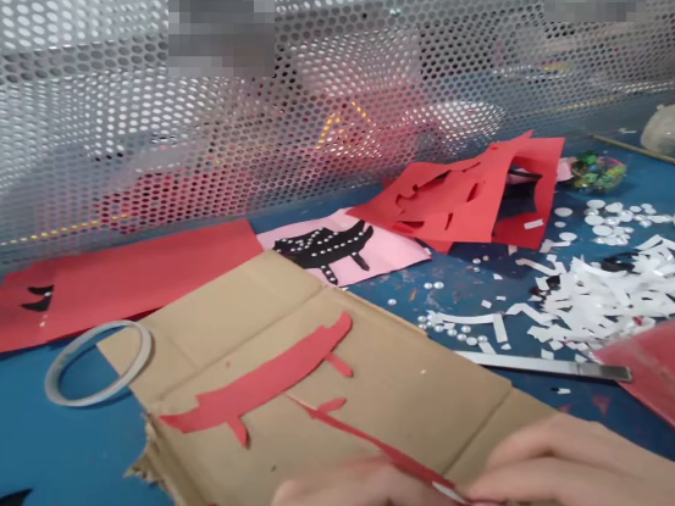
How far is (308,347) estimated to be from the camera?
1.064 feet

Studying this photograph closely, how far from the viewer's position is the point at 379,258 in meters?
0.393

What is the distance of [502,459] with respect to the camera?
0.516 ft

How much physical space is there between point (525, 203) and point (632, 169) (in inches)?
6.98

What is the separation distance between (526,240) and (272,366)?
27.8cm

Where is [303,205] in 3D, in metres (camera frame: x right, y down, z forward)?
(-0.045, -0.086, 0.519)

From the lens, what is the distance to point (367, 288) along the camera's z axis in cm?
37.0

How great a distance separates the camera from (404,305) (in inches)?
13.60

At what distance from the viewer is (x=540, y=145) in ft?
1.144

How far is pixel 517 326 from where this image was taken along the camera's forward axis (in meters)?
0.305

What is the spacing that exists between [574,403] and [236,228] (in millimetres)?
413

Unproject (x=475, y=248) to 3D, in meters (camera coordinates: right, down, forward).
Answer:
(0.142, -0.006, 0.385)

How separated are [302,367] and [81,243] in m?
0.375

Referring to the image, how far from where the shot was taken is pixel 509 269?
35.6cm

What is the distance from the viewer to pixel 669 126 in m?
0.427

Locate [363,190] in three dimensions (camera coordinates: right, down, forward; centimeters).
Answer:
(3.7, -11.6, 52.2)

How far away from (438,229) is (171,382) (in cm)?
28.5
